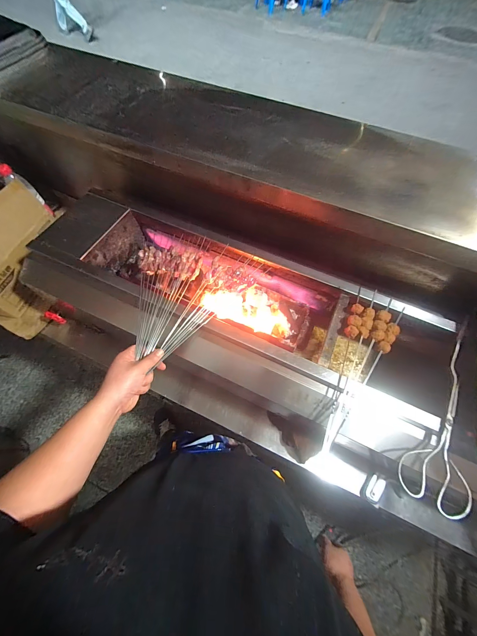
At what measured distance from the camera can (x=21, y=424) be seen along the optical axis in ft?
4.375

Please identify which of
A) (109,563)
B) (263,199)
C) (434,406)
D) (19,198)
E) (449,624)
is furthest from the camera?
(449,624)

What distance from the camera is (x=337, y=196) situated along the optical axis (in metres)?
0.457

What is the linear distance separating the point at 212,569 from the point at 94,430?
257 millimetres

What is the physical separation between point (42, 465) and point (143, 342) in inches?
9.17

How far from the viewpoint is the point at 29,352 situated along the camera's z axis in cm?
148.5

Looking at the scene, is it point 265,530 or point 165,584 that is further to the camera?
point 265,530

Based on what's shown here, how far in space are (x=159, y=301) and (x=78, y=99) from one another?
507mm

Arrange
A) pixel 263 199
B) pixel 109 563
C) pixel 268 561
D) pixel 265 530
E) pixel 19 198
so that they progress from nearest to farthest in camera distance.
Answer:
pixel 109 563
pixel 268 561
pixel 265 530
pixel 263 199
pixel 19 198

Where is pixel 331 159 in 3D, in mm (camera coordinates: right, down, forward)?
(185, -314, 491)

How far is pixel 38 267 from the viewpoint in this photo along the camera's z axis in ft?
2.027

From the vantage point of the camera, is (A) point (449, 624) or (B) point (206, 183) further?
(A) point (449, 624)

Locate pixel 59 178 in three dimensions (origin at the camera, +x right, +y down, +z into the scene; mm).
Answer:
(-682, -530, 942)

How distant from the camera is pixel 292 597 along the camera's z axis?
0.229 metres

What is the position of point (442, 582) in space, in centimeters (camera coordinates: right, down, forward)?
(89.3, 115.7, 108.5)

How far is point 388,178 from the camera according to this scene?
463mm

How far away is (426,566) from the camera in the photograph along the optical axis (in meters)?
1.125

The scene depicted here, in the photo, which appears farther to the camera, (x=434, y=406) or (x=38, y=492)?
(x=434, y=406)

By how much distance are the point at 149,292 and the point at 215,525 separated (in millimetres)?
431

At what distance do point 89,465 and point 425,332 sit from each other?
2.403ft

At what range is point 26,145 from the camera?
32.86 inches

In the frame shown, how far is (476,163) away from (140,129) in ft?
2.293

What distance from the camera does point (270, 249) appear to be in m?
0.721
